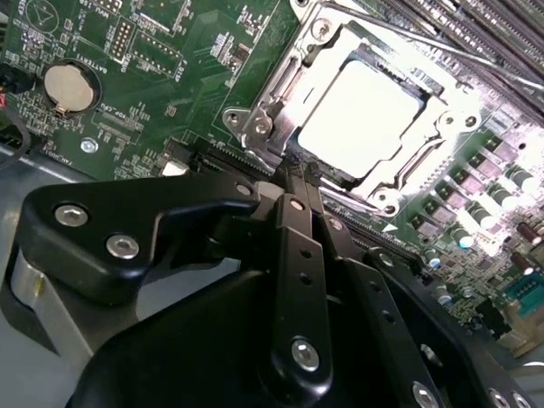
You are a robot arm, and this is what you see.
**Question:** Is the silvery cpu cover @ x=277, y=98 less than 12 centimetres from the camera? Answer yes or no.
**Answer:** no

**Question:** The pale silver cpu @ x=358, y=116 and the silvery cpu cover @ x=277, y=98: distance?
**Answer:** about 3.6 centimetres

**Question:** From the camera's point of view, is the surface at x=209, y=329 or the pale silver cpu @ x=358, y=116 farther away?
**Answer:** the pale silver cpu @ x=358, y=116

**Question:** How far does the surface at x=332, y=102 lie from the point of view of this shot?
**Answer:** about 15.2 centimetres

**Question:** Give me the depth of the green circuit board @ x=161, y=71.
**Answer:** about 15.1 centimetres

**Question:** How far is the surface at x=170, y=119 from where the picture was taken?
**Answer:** about 16.2 centimetres

